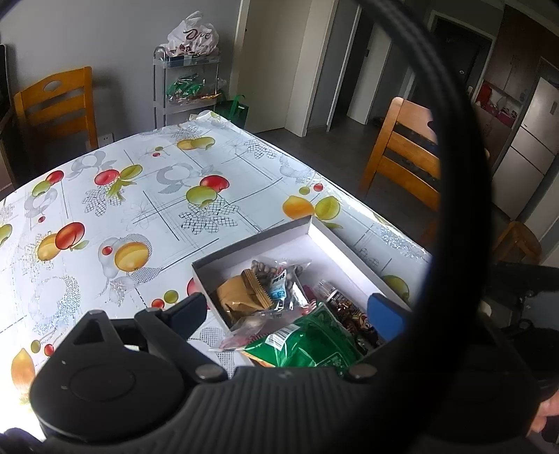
Work out how far the spot at pixel (72, 219) is from the camera's viewpoint.
A. 53.3 centimeters B. 33.8 centimeters
B
Work out how far the spot at pixel (120, 218) is from the camera's viewpoint.
A. 13.5 centimeters B. 22.1 centimeters C. 36.3 centimeters D. 8.2 centimeters
C
Work out how far the spot at pixel (257, 303) is from the camera's viewpoint.
A. 43.5 centimeters B. 71.7 centimeters C. 16.0 centimeters D. 26.4 centimeters
D
Work out how far the spot at pixel (266, 103) is from the camera's viewpoint.
A. 419.0 centimeters B. 847.5 centimeters C. 207.1 centimeters
C
Work out how far the spot at pixel (277, 22) is from the camera's viewpoint.
A. 150.5 centimeters B. 83.9 centimeters
A
Work out how far the spot at pixel (273, 137) is from the camera's viewpoint.
A. 227.7 centimeters B. 727.7 centimeters C. 1301.0 centimeters D. 407.1 centimeters
A
